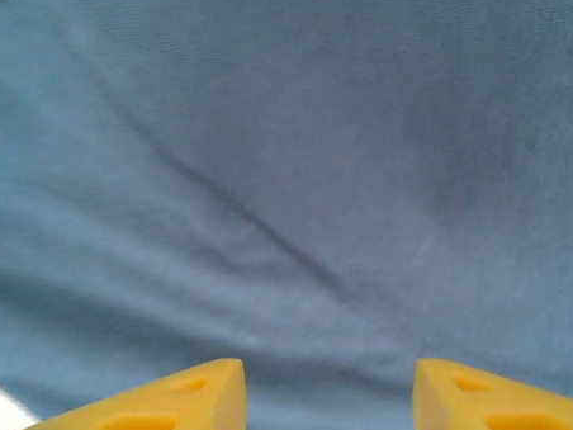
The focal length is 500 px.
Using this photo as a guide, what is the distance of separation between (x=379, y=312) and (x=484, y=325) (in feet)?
0.092

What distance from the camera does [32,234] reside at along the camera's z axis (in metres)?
0.130

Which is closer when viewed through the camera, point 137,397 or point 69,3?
point 137,397

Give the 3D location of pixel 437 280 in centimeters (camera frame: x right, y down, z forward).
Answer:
(3.9, 1.7, 12.4)

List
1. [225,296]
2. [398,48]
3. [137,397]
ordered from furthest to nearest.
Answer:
1. [225,296]
2. [398,48]
3. [137,397]

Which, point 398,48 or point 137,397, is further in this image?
point 398,48

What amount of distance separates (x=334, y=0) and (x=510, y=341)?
0.318 feet

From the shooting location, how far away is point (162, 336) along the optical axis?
5.46 inches

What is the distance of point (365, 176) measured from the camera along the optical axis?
0.116 meters

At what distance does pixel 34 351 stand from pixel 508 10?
0.148 metres

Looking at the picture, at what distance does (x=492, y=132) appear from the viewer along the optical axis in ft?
0.357

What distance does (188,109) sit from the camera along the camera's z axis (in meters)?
0.114

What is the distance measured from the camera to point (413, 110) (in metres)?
0.109

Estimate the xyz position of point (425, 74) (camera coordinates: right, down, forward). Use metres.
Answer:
(0.030, -0.031, 0.106)

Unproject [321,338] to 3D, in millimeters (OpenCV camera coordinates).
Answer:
(10, 33, 134)

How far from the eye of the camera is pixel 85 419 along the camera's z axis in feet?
0.235

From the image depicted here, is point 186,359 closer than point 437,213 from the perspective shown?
No

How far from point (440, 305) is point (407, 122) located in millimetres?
49

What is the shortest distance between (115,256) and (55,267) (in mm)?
17

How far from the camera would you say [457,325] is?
0.129 meters

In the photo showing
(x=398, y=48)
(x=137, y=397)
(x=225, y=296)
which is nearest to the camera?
(x=137, y=397)

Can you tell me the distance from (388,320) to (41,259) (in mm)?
91

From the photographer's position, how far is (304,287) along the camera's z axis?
129 mm
